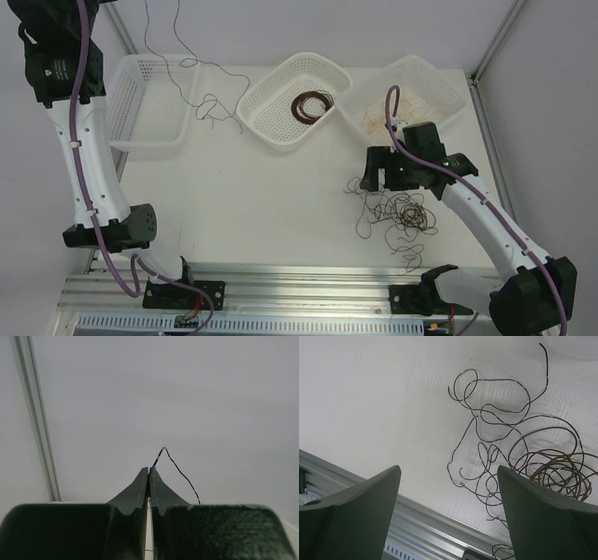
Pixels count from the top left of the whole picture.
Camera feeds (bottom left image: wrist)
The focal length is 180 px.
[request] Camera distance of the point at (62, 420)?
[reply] 0.514 metres
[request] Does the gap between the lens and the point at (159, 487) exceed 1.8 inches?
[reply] Yes
